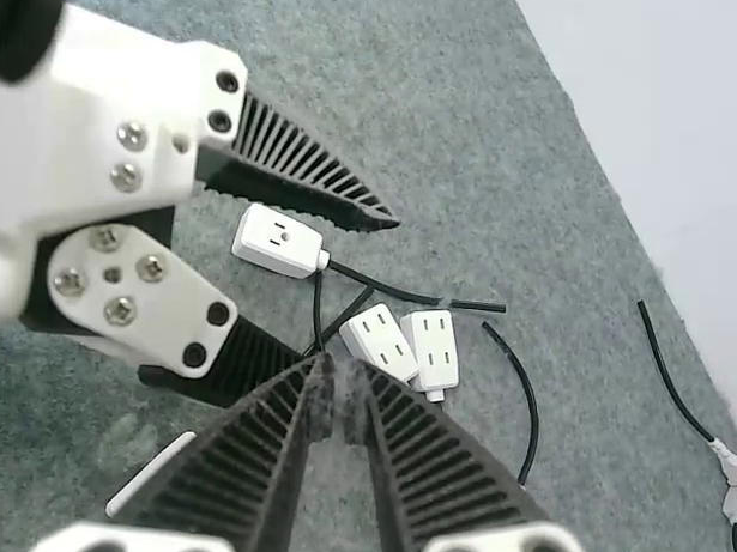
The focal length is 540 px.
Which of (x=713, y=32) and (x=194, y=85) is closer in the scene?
(x=194, y=85)

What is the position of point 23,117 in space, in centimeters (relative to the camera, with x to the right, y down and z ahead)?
(-6.4, -3.0, 10.3)

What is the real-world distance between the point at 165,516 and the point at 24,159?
7.2cm

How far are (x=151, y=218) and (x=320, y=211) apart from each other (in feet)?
0.17

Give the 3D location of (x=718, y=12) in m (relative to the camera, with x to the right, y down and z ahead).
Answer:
(0.259, -0.195, 0.392)

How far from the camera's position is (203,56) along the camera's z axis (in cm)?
13.7

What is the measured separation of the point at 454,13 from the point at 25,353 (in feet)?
1.42

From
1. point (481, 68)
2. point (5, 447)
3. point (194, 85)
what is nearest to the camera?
point (194, 85)

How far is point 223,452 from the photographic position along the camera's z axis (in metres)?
0.09

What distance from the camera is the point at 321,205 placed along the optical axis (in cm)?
16.3

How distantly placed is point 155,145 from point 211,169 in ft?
0.09

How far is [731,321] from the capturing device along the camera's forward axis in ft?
1.43

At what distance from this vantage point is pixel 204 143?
139mm

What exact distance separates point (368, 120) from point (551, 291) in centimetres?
19.4

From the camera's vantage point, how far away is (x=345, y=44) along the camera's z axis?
0.42 meters

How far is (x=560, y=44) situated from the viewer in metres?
0.51

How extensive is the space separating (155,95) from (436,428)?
0.10 metres

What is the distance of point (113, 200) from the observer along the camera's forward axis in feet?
0.38

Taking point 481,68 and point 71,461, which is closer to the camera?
point 71,461

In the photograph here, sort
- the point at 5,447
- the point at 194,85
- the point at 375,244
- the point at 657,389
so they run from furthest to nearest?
the point at 657,389 → the point at 375,244 → the point at 5,447 → the point at 194,85

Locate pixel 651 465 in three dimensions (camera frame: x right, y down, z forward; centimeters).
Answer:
(21.1, 14.1, 39.8)

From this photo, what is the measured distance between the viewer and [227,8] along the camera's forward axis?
391 mm

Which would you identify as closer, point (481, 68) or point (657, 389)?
point (657, 389)
